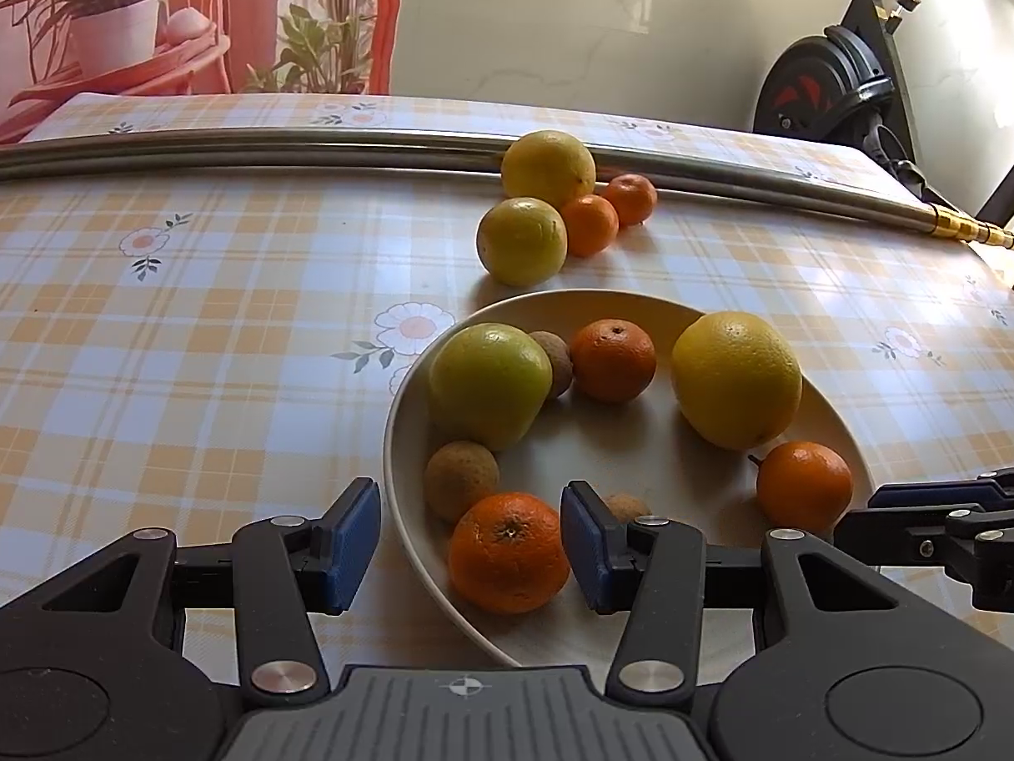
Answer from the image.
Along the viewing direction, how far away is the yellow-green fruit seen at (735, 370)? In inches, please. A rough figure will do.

9

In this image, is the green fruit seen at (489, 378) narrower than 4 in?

yes

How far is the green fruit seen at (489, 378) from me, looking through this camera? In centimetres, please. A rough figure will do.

22

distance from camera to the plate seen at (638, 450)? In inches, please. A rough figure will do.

10

